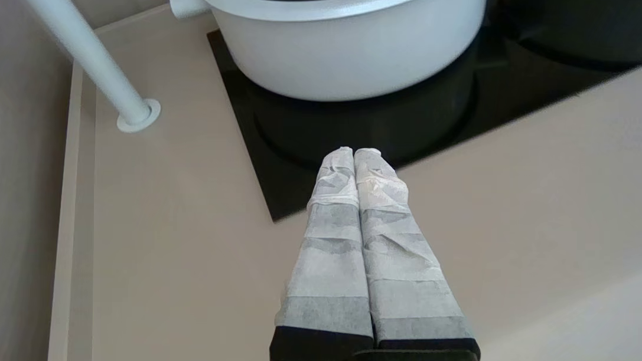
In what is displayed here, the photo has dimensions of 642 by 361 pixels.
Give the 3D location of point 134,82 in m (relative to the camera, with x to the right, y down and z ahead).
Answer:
(-0.252, -0.132, 0.518)

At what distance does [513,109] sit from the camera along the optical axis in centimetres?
37.7

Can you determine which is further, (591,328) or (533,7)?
(533,7)

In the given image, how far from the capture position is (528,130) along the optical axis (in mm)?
360

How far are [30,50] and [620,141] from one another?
66.5 centimetres

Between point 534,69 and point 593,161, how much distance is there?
0.123 meters

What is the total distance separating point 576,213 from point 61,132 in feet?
1.858

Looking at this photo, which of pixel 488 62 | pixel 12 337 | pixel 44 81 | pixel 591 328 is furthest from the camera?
pixel 44 81

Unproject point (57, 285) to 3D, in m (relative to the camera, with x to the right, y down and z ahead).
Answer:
(-0.225, 0.090, 0.324)

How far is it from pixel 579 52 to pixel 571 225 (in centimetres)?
21.2

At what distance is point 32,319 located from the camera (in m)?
0.333

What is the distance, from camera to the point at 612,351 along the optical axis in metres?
0.248

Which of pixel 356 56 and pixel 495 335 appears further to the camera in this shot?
pixel 356 56

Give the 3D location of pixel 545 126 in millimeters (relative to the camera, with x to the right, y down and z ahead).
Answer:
(211, -51, 359)

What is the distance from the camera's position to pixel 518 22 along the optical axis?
0.446 meters

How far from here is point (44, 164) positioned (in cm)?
42.8

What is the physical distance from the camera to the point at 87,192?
40.0 centimetres

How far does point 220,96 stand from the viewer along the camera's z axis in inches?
18.48

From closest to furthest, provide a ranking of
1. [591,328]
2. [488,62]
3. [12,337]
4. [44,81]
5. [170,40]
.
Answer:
[591,328]
[12,337]
[488,62]
[44,81]
[170,40]

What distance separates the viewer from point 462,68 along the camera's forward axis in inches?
16.58

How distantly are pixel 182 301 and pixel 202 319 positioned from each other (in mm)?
26

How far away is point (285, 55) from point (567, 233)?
0.291 meters

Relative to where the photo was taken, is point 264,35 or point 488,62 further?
point 488,62
